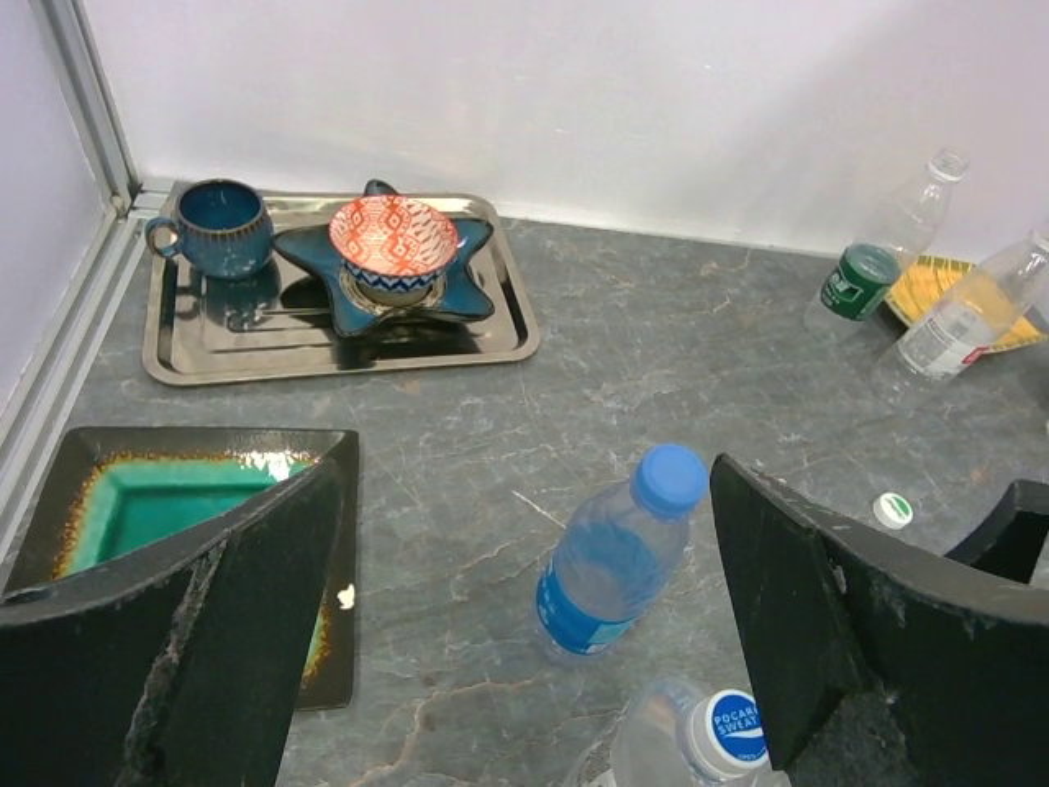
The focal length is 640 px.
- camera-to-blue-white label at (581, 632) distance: 15.1 inches
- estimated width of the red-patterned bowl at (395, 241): 4.5 inches
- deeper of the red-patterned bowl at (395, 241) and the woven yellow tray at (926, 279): The woven yellow tray
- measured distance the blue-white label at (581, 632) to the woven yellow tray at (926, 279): 28.3 inches
